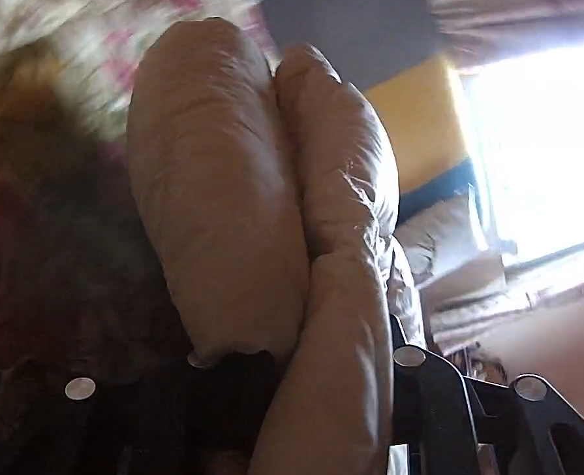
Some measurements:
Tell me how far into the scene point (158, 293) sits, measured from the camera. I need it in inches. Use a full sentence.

Along the camera's viewing axis, point (158, 293) is 8.1 inches out.

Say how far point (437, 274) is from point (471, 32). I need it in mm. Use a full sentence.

The actual distance between point (437, 274) and point (471, 32) is close to 874 millimeters.

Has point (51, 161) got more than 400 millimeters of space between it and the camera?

no

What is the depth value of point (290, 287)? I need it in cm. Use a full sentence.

Measured from the camera, point (290, 287) is 9.6 centimeters away.

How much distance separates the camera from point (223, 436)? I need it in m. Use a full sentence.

From the viewpoint of this photo, point (223, 436) is 0.074 meters away.

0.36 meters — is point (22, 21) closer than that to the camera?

yes

